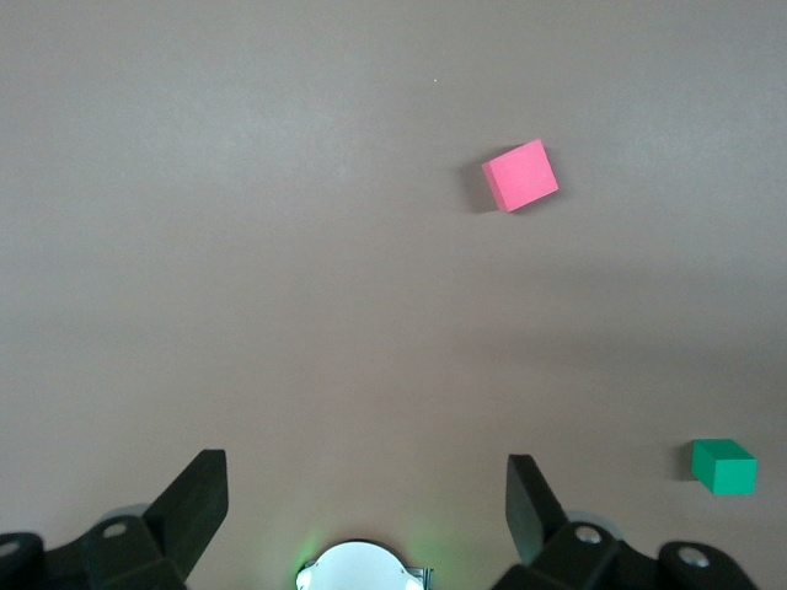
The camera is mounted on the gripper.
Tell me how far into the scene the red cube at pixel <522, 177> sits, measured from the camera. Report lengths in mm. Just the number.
515

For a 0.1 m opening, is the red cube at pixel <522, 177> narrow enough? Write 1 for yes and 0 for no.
1

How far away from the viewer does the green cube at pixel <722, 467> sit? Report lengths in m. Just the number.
0.588

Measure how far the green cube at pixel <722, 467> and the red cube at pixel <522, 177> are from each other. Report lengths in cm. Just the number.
44.1

